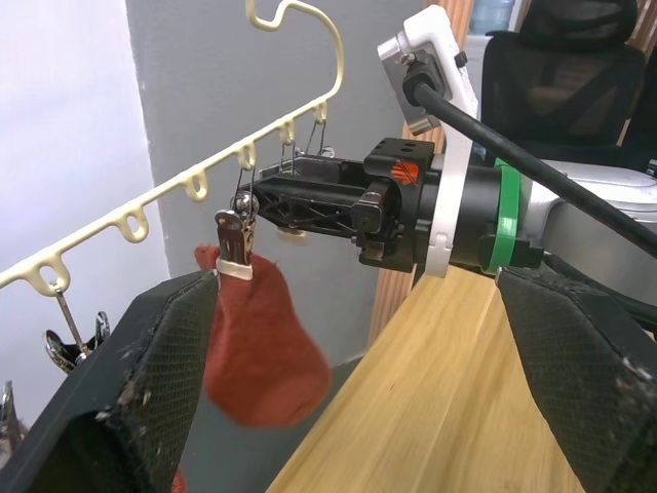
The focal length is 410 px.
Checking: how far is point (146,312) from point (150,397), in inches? 0.6
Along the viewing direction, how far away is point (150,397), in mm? 63
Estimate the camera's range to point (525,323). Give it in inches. 3.7
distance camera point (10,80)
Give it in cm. 67.2
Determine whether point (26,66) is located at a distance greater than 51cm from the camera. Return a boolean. true
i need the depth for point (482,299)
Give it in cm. 52.5
